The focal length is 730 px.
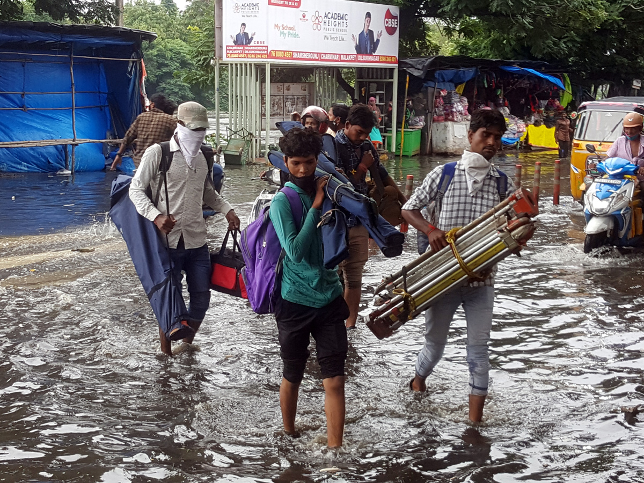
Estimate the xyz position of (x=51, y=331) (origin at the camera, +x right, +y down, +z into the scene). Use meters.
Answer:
(-2.25, 0.75, 6.09)

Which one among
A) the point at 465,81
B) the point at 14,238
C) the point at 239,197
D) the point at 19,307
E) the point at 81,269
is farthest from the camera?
the point at 465,81

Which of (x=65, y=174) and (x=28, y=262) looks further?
(x=65, y=174)

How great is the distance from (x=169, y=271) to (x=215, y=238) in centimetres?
473

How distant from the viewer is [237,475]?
383cm

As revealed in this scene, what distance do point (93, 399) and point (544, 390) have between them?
3022 millimetres

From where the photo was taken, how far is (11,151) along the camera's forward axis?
1543cm

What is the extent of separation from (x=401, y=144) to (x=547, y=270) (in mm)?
13024

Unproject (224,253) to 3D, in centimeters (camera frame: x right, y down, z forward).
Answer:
(-73, 9, 544)

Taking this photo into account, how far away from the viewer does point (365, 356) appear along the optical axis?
18.5ft

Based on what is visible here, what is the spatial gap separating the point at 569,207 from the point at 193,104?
366 inches

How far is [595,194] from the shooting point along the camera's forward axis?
8977 mm

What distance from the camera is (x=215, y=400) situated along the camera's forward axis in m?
4.80

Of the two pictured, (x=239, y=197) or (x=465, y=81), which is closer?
(x=239, y=197)

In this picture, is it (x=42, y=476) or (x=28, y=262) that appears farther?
(x=28, y=262)

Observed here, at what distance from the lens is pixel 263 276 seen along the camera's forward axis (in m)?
3.94

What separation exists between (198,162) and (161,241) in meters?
0.63

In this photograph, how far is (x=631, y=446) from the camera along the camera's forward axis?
416cm

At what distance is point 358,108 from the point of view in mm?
5500

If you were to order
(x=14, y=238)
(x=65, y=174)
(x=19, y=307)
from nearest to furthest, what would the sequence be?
1. (x=19, y=307)
2. (x=14, y=238)
3. (x=65, y=174)

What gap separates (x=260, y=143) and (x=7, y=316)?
1252 centimetres

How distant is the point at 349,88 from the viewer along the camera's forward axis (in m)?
21.7

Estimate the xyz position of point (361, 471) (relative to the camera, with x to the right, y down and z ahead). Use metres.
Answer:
(0.21, 1.22, 3.87)
